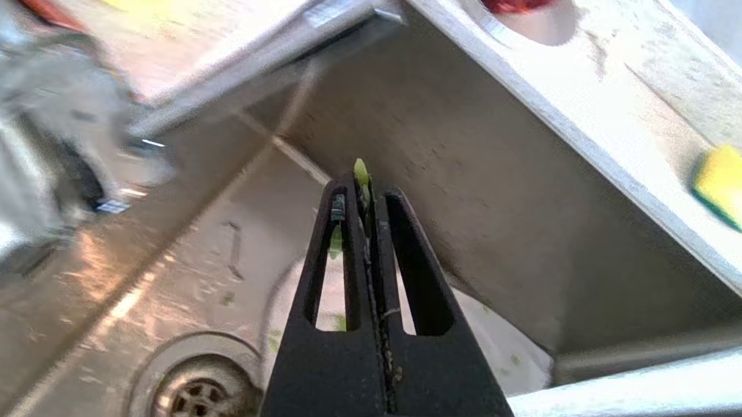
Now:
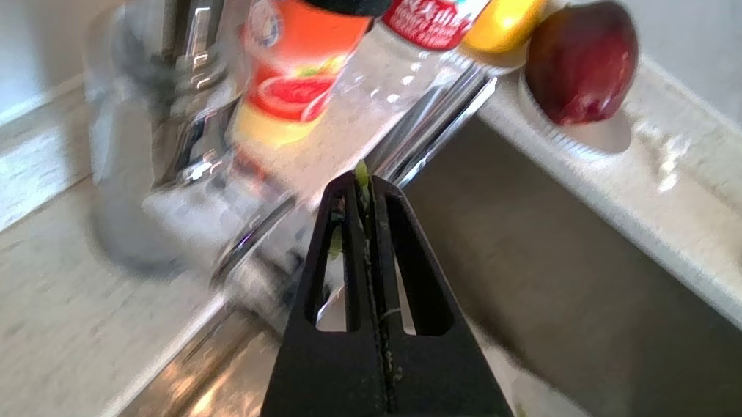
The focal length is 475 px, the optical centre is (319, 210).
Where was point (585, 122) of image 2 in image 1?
[524, 10]
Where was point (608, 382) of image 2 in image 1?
[541, 300]
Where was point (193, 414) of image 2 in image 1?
[91, 341]
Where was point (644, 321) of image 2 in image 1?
[578, 234]
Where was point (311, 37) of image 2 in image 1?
out of view
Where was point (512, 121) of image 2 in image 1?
[445, 7]
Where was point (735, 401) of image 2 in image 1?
[660, 312]
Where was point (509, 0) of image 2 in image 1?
out of view
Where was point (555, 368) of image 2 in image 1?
[489, 287]
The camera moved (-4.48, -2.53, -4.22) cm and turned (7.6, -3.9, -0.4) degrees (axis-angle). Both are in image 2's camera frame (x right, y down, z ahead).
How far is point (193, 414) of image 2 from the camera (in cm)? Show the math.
Match in image 1: (91, 341)
Lens distortion: small
Corrected for the turn = (91, 341) rotated by (-7.6, 3.9, 0.4) degrees = (119, 405)
Shift in x = 119 - 193 = -74 px
Pixels from centre = 119 - 319 = -200 px
Depth = (focal length * move right - pixels from centre * move ahead) / shift = (475 * (-4.48) - (-200) * (-4.22)) / (-74) = (-2128 - 844) / (-74) = -2972 / (-74) = 40.2 cm
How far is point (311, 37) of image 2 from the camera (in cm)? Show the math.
Match in image 1: out of view, so can't triangulate
Estimated depth: about 22.8 cm
